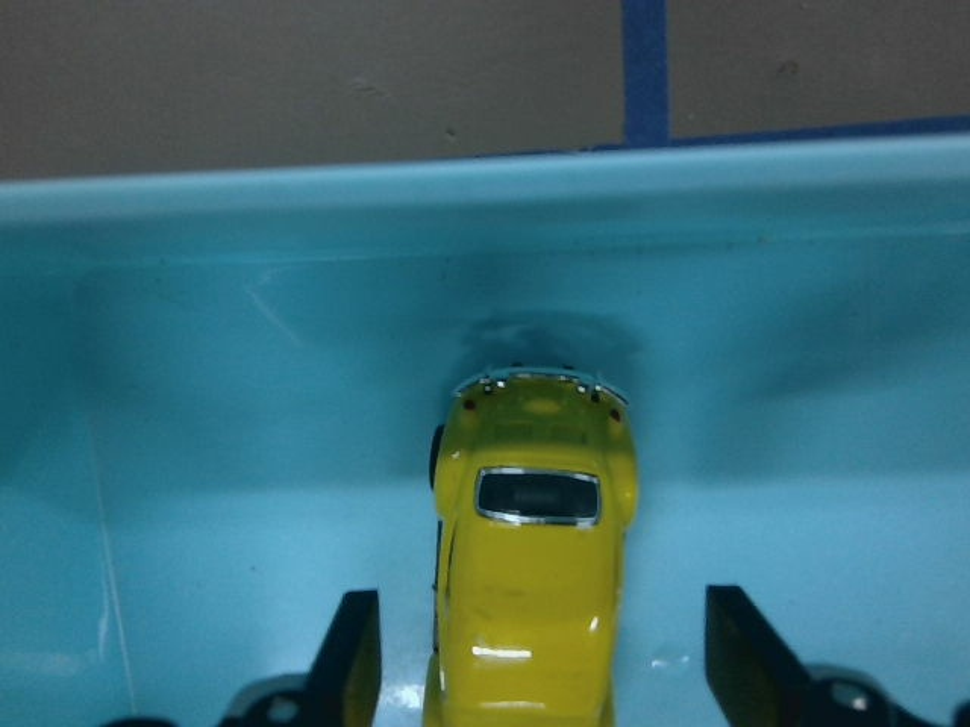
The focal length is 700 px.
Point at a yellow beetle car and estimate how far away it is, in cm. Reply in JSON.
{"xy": [534, 461], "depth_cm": 14.2}
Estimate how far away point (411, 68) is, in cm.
16.5
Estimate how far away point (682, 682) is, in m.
0.111
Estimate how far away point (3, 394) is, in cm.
15.6
